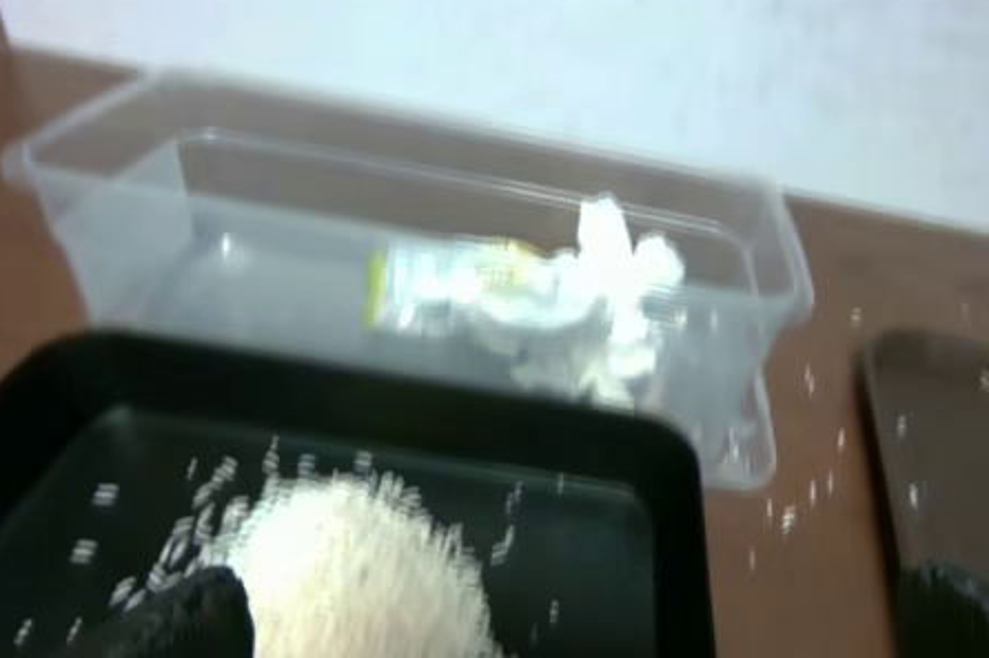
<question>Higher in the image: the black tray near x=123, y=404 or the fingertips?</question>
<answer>The black tray near x=123, y=404.</answer>
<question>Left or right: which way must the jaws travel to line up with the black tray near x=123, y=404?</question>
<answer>Left.</answer>
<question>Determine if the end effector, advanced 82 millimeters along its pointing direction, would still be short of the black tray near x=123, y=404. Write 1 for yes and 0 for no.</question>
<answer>1</answer>
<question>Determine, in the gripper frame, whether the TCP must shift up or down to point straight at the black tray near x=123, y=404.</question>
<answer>Down.</answer>
